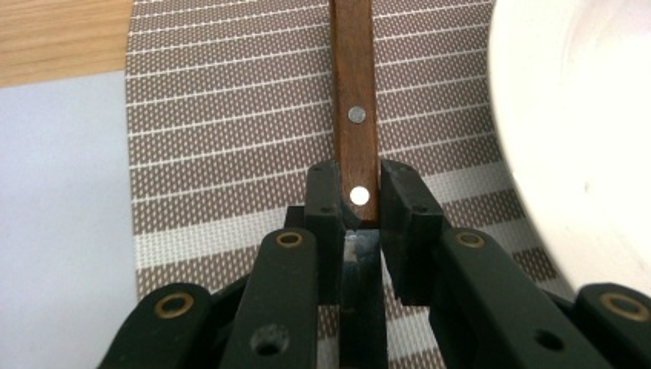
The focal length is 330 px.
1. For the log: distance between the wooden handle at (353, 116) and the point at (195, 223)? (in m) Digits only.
0.065
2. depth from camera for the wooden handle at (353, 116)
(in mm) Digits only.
104
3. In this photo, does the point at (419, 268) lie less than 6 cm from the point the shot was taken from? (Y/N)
N
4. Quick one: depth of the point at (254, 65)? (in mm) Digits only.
136
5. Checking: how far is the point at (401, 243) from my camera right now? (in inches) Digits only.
3.1
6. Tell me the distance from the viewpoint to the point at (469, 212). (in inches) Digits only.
4.7
